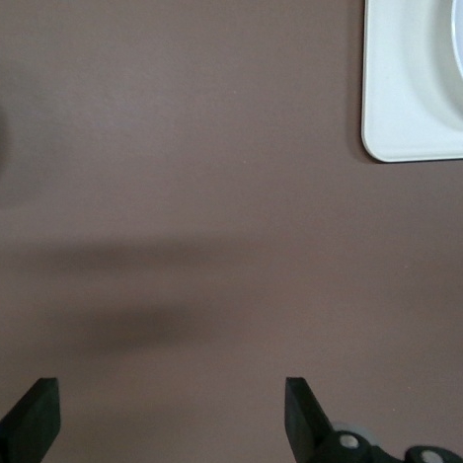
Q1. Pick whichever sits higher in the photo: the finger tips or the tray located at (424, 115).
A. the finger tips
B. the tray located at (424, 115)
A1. B.

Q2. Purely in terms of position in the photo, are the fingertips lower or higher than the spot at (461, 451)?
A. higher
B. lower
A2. A.

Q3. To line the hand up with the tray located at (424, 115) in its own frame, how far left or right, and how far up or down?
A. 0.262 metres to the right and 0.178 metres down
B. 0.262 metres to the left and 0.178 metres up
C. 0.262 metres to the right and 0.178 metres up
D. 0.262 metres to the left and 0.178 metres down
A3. C.

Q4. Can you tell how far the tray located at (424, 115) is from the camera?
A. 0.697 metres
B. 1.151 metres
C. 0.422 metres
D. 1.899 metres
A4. C.

